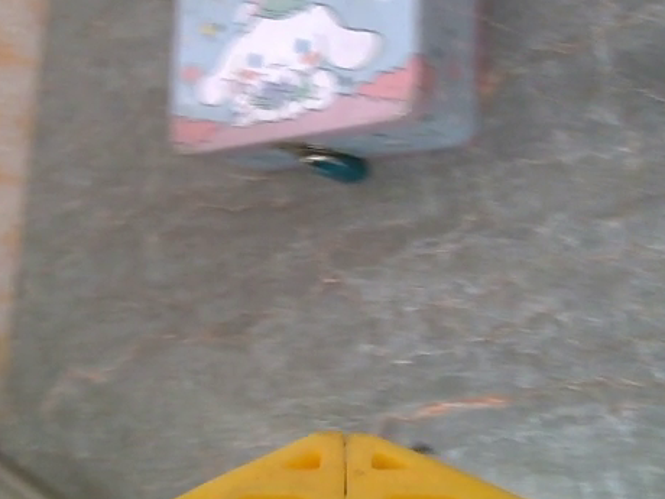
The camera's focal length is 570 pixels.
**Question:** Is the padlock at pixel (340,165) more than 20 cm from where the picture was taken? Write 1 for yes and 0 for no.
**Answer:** 1

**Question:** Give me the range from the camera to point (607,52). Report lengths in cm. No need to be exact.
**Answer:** Approximately 27 cm

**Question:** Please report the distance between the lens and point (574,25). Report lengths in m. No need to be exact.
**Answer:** Approximately 0.28 m

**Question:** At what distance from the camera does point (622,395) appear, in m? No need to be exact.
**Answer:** Approximately 0.25 m

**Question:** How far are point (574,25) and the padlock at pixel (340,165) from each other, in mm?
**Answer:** Approximately 144 mm

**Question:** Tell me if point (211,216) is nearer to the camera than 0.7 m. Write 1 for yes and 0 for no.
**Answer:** 1

